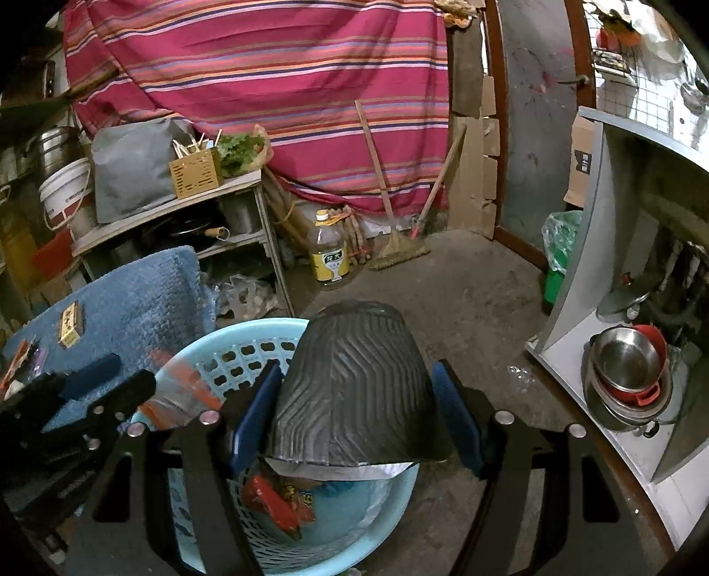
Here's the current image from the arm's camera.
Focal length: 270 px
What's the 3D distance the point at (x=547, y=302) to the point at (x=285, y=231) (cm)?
116.0 centimeters
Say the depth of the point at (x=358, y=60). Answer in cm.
89.5 centimeters
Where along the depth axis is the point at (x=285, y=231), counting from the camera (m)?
1.094 meters
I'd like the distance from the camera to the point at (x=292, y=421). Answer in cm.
8.1 centimeters
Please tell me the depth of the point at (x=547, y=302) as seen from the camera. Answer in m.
0.959 meters
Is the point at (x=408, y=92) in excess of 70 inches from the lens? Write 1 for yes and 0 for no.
0
